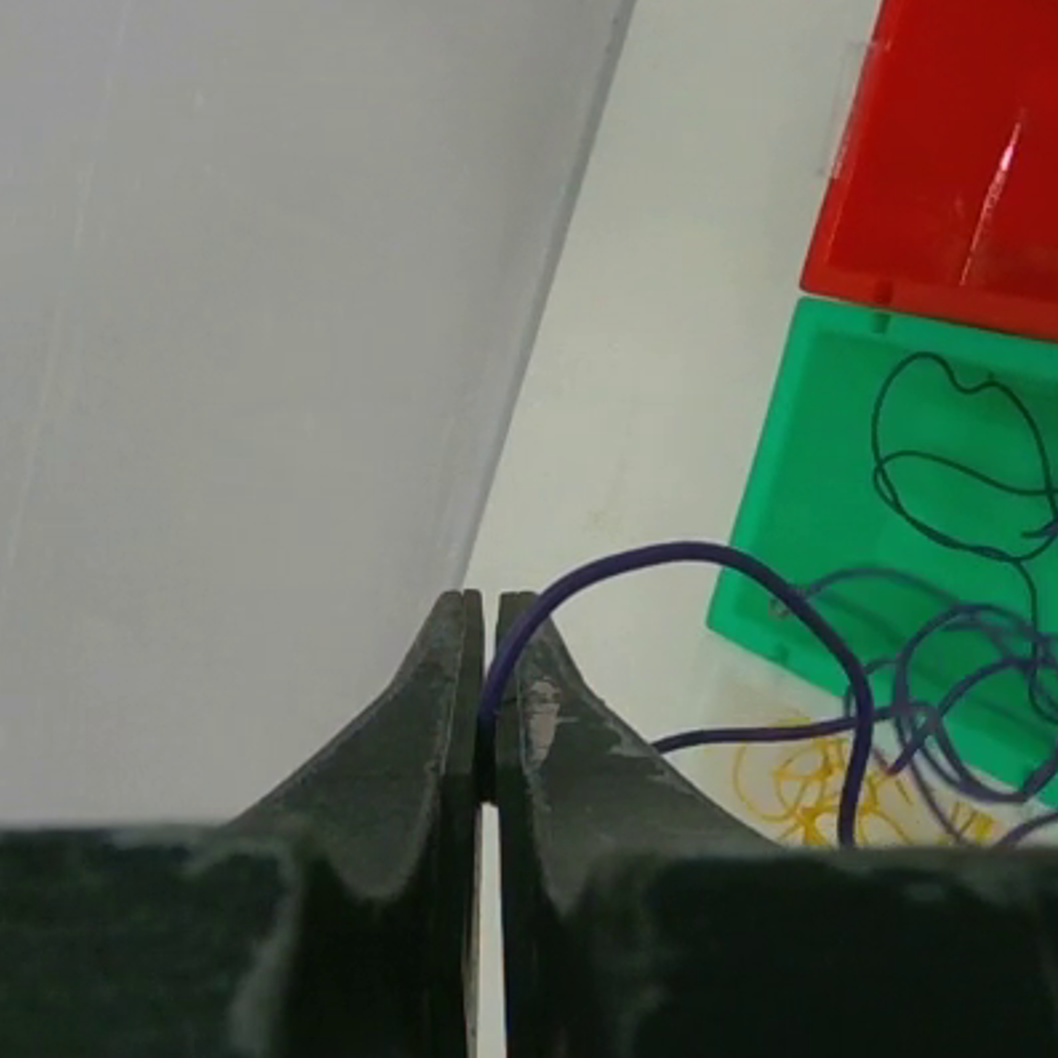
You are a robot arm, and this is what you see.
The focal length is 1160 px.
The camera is 391 mm above the table.
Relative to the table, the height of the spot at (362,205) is 105 mm.
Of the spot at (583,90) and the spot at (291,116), the spot at (583,90) is lower.
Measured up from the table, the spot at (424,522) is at 18 mm.
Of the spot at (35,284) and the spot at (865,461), the spot at (35,284) is higher.
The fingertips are 297 mm off the table.
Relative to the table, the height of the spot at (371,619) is 36 mm.
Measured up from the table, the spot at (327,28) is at 146 mm.
